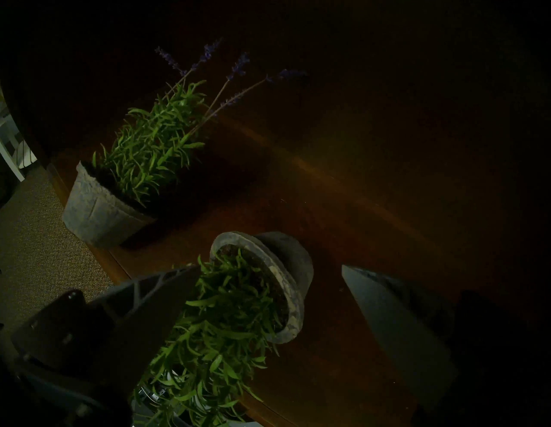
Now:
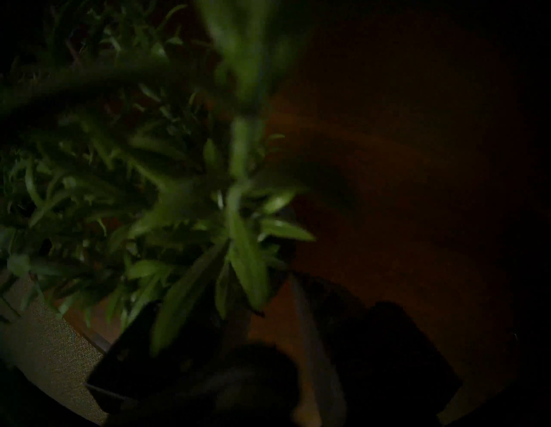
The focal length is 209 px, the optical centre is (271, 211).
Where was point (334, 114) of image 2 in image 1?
[394, 207]
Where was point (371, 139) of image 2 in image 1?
[414, 233]
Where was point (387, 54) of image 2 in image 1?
[449, 186]
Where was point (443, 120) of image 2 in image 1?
[470, 237]
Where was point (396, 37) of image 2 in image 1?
[461, 179]
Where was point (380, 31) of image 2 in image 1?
[452, 171]
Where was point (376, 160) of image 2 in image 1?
[415, 251]
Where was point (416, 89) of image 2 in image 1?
[459, 213]
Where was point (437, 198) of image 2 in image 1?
[449, 291]
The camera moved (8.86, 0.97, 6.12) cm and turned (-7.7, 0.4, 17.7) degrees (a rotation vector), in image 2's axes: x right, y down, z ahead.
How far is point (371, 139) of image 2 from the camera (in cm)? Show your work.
Same point in image 1: (414, 233)
Lens distortion: too large to triangulate
Estimated depth ≈ 22.1 cm
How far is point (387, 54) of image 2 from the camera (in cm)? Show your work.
Same point in image 1: (449, 186)
Lens distortion: too large to triangulate
Estimated depth ≈ 14.9 cm
